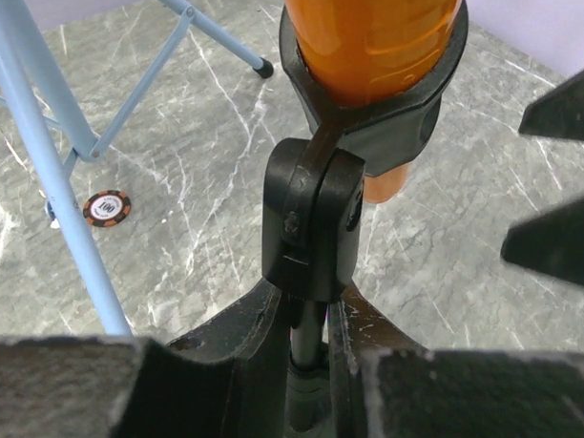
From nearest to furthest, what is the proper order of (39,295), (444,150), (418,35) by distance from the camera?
1. (418,35)
2. (39,295)
3. (444,150)

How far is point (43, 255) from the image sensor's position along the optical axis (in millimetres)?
361

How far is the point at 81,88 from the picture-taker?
0.480 meters

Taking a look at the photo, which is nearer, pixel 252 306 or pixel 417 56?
pixel 417 56

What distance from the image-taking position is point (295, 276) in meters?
0.088

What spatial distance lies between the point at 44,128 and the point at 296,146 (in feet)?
0.652

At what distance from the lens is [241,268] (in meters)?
0.356

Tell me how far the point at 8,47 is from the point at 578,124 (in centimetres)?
26.3

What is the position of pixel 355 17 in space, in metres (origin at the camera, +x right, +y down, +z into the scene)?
(0.011, -0.035, 0.070)

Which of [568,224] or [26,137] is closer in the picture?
[568,224]

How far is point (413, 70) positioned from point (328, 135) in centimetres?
2.2

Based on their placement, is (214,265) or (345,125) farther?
(214,265)

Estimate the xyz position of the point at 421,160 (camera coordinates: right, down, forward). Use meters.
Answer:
(0.139, -0.062, 0.431)

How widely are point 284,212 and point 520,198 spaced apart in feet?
1.325

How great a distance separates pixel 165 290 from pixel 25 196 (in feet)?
0.552

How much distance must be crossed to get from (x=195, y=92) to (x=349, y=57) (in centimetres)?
43.7

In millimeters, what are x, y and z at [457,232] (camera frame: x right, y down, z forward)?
(158, 13, 380)

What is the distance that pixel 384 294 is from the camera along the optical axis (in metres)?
0.344

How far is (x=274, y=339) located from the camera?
8.7 centimetres

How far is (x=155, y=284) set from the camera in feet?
1.138

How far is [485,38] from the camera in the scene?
0.569 meters

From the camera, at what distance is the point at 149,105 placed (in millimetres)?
468

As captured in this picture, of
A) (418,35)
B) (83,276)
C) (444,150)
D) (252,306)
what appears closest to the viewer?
(418,35)
